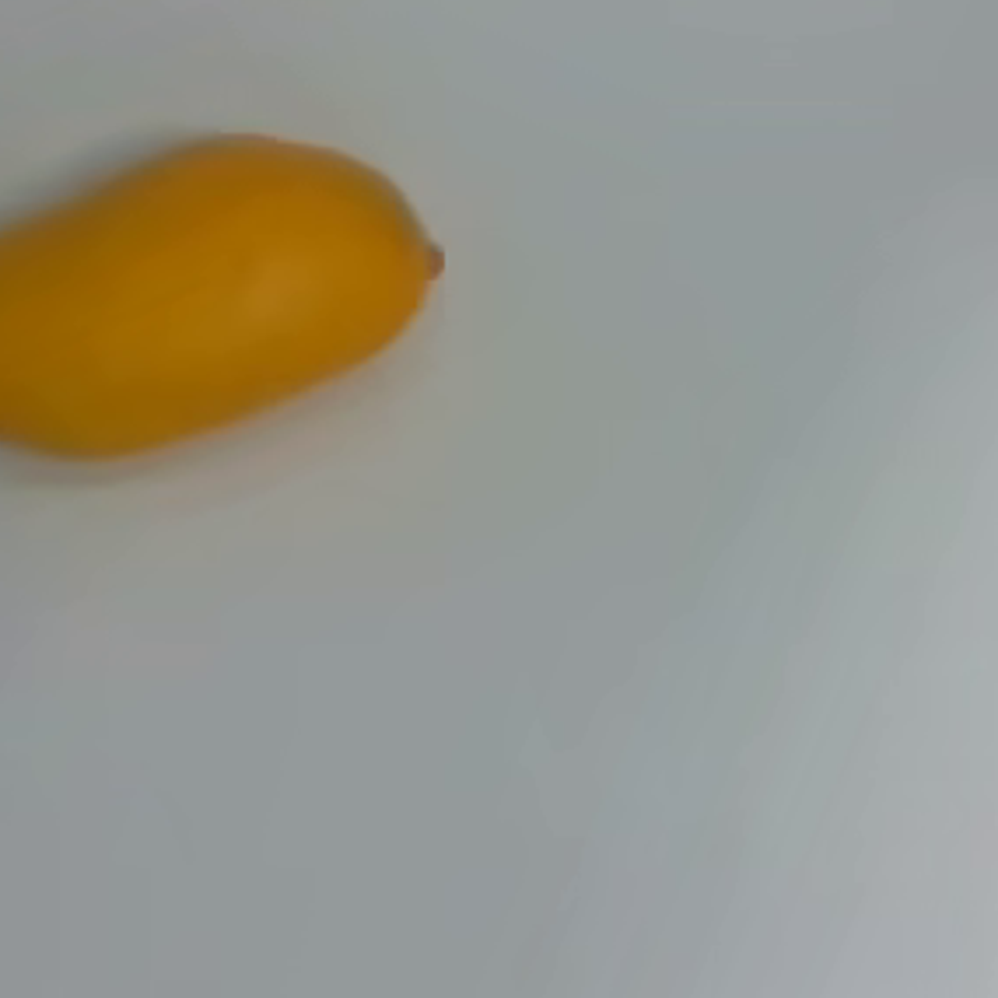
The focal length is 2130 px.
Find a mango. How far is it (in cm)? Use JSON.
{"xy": [166, 285], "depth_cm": 47.8}
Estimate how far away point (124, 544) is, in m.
0.517
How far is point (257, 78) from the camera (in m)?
0.557
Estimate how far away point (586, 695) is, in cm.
51.7
